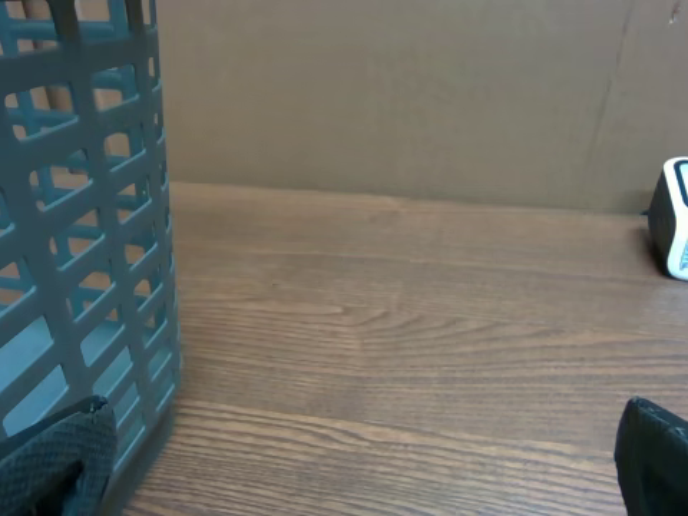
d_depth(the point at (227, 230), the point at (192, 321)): 14.5 cm
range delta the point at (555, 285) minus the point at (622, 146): -10.9 cm
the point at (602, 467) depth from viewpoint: 26.9 cm
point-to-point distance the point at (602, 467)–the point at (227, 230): 42.7 cm
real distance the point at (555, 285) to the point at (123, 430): 42.7 cm
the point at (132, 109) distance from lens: 17.7 cm
